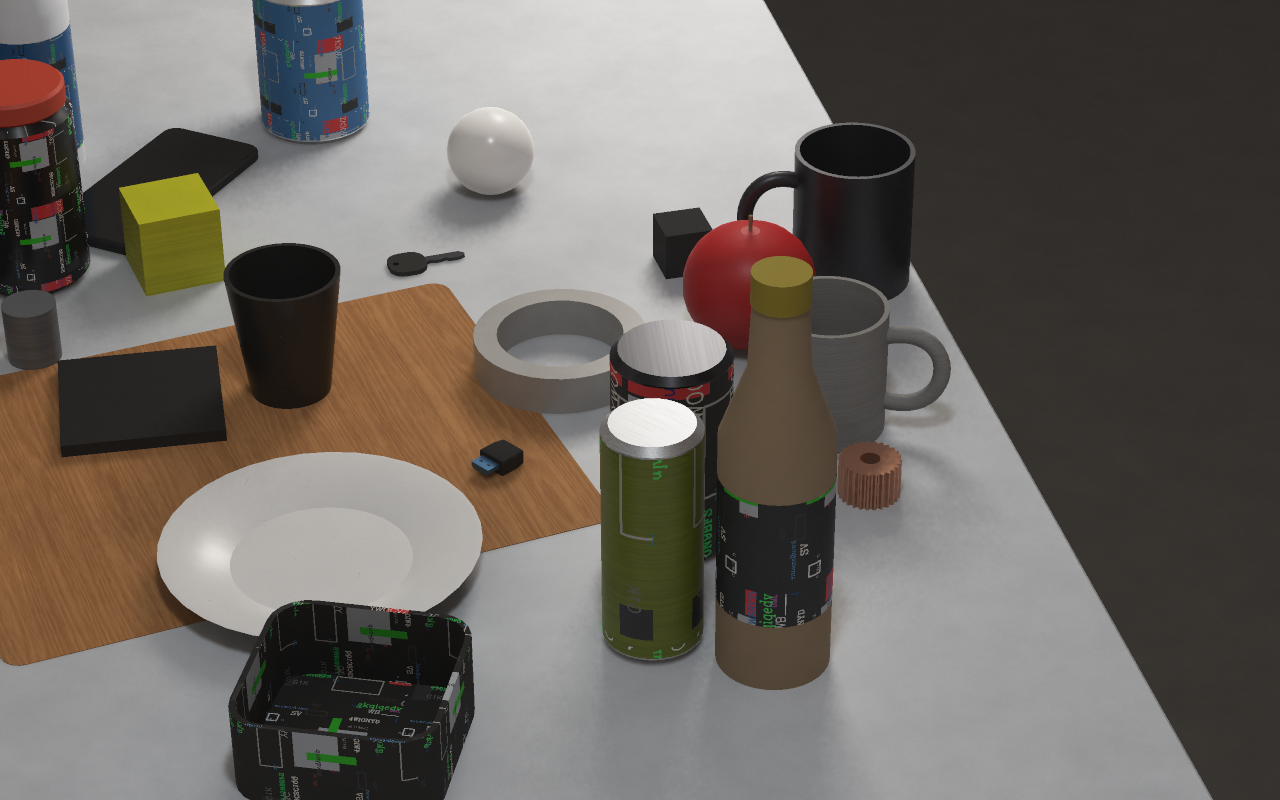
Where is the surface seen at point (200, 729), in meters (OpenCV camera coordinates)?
(-0.222, 0.166, 1.511)

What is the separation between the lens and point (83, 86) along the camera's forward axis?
2119mm

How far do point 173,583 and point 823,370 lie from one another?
0.38m

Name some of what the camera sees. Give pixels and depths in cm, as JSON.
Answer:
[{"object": "plate", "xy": [318, 538], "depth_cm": 164.3}, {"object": "cup", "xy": [285, 320], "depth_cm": 171.9}]

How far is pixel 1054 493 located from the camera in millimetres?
2852

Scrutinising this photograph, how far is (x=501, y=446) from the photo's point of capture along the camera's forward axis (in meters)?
1.71

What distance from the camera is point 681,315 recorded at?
185.0 centimetres

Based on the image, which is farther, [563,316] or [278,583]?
[563,316]

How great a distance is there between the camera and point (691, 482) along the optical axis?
4.924ft

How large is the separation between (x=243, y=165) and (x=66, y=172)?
188 millimetres

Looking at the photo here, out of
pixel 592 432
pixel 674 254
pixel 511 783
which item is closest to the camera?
pixel 511 783

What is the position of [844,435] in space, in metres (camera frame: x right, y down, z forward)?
(0.117, 0.020, 1.714)

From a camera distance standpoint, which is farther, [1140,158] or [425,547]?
[1140,158]

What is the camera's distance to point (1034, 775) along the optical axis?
58.19 inches

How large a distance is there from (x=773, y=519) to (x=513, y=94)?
702 mm

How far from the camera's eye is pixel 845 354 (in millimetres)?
1684

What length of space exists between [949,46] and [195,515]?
2.17 meters

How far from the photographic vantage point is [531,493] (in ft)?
5.53
